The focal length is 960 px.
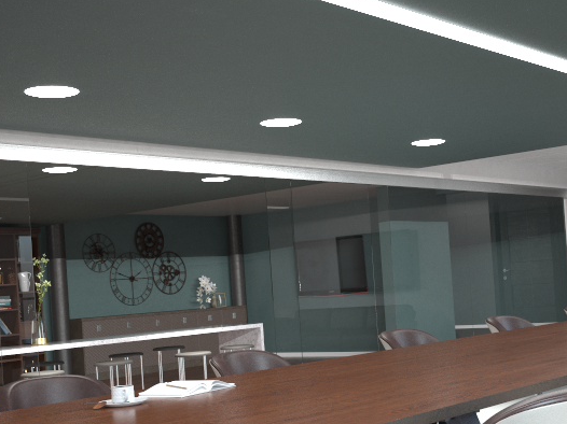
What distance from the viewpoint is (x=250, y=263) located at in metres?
14.9

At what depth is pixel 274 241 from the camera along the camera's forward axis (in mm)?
7328

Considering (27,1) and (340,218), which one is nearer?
(27,1)

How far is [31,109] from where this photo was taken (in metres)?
5.08

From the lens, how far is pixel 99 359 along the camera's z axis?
12.6 m

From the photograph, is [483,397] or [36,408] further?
[36,408]

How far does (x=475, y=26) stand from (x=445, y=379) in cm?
162

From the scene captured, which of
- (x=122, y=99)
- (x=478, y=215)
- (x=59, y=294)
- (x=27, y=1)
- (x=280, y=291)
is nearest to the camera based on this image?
(x=27, y=1)

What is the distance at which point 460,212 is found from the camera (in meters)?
9.31

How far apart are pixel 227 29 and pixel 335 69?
886 millimetres

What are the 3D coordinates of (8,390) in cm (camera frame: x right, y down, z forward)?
(-95, 62, 336)

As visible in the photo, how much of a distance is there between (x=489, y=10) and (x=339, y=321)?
446 centimetres

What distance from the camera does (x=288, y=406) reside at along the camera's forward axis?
254 cm

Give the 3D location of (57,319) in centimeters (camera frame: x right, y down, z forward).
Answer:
(-287, 138, 1247)

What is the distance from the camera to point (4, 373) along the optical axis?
5.58 metres

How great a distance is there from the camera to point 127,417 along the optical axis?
258cm

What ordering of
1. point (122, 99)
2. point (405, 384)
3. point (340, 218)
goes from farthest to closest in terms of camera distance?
point (340, 218) > point (122, 99) > point (405, 384)

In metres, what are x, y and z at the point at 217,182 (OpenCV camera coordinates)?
(-0.60, -0.26, 8.80)

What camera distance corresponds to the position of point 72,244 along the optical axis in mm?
13002

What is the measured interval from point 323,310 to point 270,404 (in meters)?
5.05

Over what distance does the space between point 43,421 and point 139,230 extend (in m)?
11.3

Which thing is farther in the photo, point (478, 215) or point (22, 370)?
point (478, 215)

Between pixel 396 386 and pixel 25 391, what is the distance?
139 centimetres
